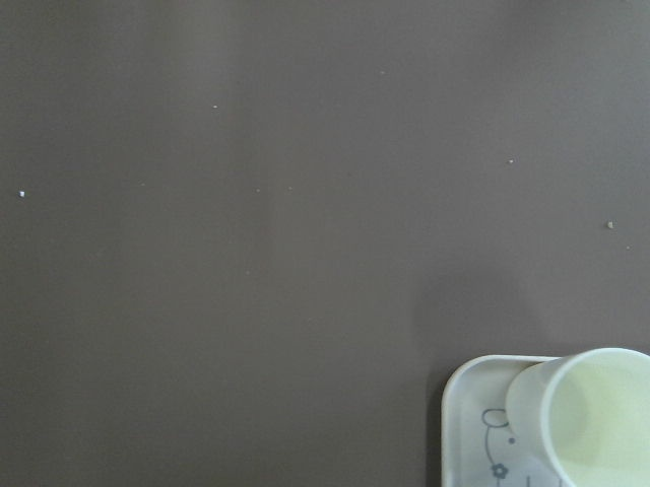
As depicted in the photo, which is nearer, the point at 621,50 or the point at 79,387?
the point at 79,387

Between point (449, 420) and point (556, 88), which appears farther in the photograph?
point (556, 88)

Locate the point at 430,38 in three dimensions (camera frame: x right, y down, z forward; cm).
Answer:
(7.3, -14.6, 33.0)

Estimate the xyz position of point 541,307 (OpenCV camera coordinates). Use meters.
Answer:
(0.144, 0.041, 0.315)

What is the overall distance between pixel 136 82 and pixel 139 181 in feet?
0.222

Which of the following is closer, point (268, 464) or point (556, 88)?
point (268, 464)

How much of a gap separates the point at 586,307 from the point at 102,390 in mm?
320

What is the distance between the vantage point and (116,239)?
307mm

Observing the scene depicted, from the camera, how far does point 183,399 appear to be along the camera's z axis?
29.9 cm

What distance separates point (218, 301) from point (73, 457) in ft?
0.426

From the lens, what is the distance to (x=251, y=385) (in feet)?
0.989

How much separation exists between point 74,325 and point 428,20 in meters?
0.313

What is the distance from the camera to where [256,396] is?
0.301 m

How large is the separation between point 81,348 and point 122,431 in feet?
0.191

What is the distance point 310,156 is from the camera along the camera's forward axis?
318 millimetres

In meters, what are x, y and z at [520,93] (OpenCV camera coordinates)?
(0.136, -0.106, 0.329)

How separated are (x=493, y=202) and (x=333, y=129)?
0.119 m

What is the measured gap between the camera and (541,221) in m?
0.321

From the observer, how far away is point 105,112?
314 millimetres

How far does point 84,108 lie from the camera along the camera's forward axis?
0.314m

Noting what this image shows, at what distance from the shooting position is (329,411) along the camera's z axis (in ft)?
0.991
